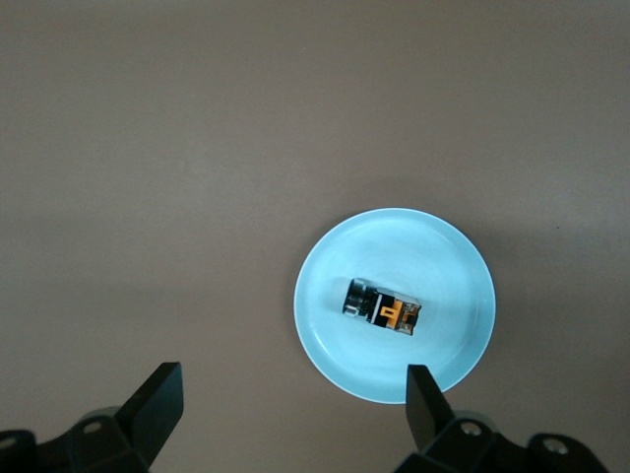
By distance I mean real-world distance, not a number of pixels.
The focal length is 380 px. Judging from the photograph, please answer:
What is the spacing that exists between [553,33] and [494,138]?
0.11 m

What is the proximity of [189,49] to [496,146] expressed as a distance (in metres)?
0.31

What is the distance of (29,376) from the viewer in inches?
16.37

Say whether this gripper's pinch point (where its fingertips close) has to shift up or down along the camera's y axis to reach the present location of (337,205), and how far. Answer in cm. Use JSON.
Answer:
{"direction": "up", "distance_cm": 9.7}

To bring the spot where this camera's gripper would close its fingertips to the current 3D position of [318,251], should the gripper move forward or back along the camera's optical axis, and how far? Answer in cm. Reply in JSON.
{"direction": "forward", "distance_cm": 20.1}

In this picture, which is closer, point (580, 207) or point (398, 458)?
point (580, 207)

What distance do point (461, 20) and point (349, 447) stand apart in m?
0.43

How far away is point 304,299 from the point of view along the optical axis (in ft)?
1.22

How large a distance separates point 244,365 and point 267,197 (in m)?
0.17

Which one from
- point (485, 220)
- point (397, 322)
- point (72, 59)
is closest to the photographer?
point (397, 322)

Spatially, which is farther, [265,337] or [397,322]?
[265,337]

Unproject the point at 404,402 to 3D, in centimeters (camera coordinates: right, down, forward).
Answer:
(8.2, 15.4, 36.1)

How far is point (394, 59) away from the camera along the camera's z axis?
1.180 ft

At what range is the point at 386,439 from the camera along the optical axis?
385 mm

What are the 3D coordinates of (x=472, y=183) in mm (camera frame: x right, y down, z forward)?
(147, -54, 361)

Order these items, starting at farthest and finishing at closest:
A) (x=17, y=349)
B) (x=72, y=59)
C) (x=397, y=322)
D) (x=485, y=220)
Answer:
(x=17, y=349) → (x=72, y=59) → (x=485, y=220) → (x=397, y=322)

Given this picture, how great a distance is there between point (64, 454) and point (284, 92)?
33.9 centimetres

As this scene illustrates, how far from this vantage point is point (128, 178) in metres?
0.39

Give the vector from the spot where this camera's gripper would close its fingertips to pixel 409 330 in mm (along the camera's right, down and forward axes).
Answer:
(92, 18, 178)

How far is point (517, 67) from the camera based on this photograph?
0.35 meters

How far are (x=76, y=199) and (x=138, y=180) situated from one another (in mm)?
72

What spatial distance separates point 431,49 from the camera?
1.168 feet

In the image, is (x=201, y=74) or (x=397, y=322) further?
(x=201, y=74)

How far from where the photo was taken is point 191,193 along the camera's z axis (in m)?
0.39

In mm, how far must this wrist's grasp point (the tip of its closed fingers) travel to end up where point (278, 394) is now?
249

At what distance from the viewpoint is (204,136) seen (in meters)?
0.38

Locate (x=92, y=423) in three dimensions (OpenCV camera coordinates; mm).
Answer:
(-63, 51, 105)
